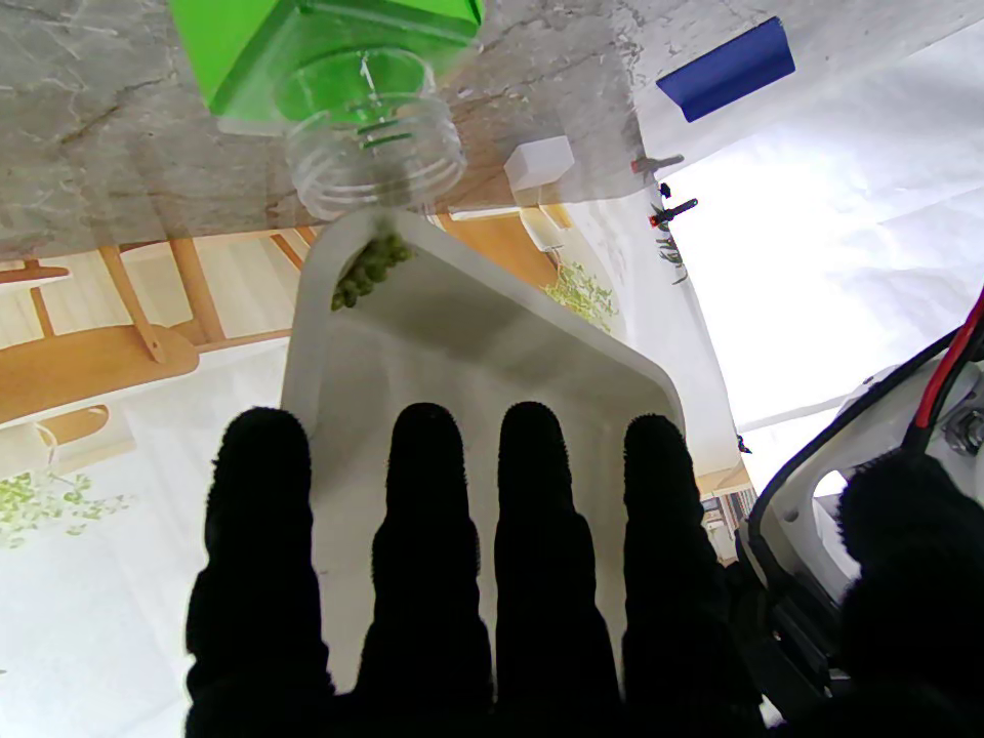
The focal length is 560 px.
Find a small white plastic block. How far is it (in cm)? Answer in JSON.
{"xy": [541, 160], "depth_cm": 58.3}
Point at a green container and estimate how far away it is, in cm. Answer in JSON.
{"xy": [318, 70], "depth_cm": 13.7}
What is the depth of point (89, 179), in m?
0.355
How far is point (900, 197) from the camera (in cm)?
154.9
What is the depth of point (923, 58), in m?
1.452
